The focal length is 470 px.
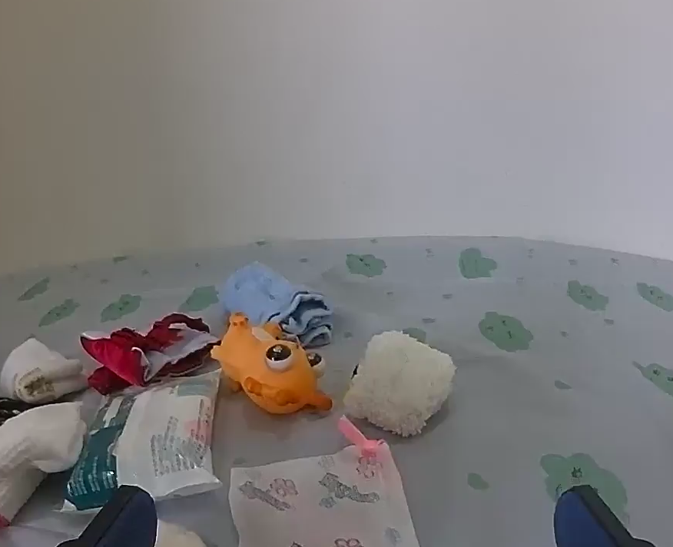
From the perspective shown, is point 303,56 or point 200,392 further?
point 303,56

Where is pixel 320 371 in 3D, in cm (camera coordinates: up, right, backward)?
(-6.1, -1.0, -29.3)

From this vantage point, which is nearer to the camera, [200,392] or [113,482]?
[113,482]

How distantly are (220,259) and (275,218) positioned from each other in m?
0.089

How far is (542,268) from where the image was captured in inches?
19.63

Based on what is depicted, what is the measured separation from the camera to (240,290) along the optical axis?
42.0 centimetres

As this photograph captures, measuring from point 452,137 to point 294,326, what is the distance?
1.088 feet

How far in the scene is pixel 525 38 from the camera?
1.610ft

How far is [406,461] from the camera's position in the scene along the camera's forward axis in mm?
239

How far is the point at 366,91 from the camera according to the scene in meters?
0.544

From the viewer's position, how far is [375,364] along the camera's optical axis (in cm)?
26.6

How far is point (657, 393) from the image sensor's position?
272 mm

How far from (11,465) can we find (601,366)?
39.6 centimetres

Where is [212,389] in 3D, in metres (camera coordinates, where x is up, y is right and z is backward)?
(-0.074, -0.082, -0.295)

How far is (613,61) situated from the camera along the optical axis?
478 millimetres

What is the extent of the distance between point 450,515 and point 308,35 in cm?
52.9

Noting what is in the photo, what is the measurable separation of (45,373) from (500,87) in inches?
21.77

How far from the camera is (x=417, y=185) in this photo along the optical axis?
578 millimetres

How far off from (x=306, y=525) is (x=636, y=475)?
0.593 feet

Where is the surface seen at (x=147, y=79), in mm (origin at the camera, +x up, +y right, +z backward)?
(267, -249, -561)

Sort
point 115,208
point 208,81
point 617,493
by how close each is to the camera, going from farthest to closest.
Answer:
1. point 115,208
2. point 208,81
3. point 617,493

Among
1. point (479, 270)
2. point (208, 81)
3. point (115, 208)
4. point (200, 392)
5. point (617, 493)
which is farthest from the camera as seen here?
point (115, 208)

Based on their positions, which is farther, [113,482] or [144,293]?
[144,293]
